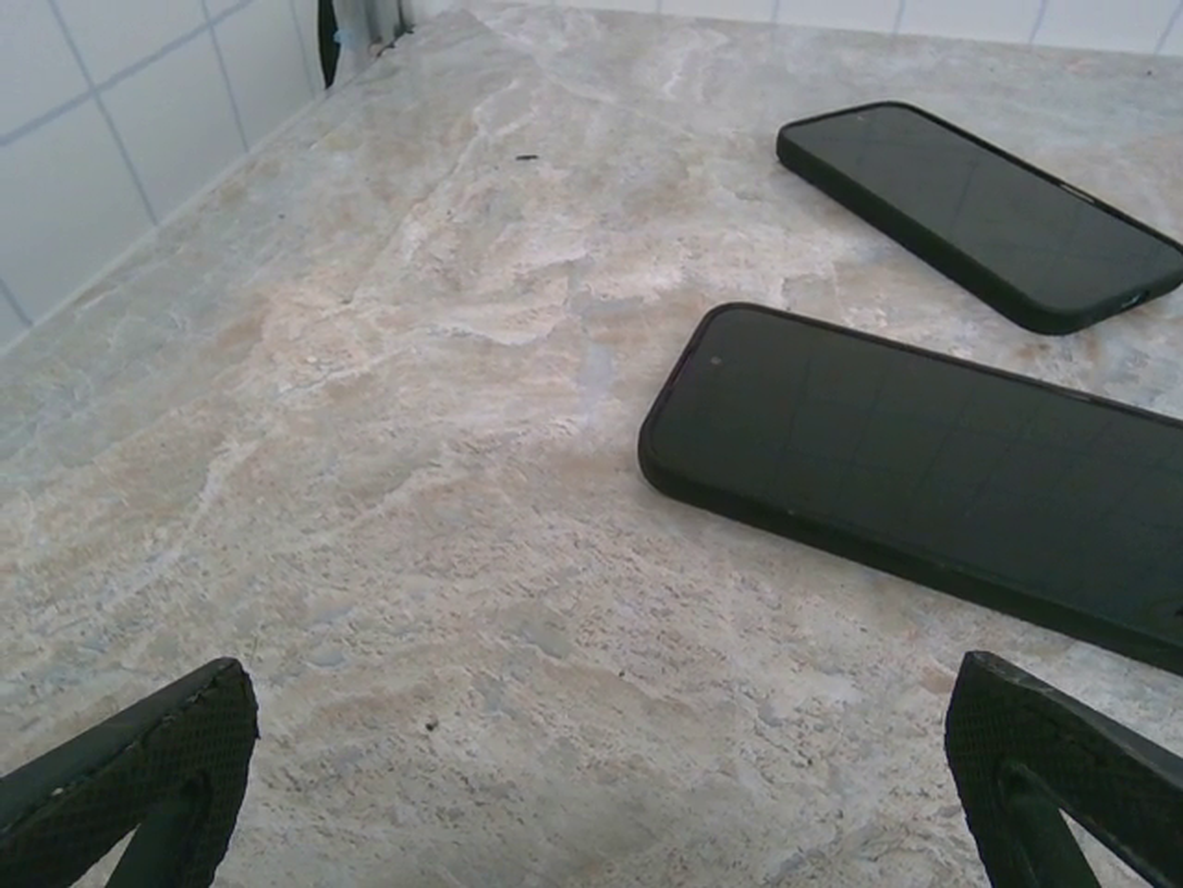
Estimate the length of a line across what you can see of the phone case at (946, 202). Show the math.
Physical size ≈ 15.1 cm
Endpoints: (793, 122), (1137, 302)
Size in pixels = √((1137 - 793)² + (302 - 122)²) = 388 px
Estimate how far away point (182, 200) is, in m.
0.356
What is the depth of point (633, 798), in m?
0.132
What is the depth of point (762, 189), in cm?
29.4
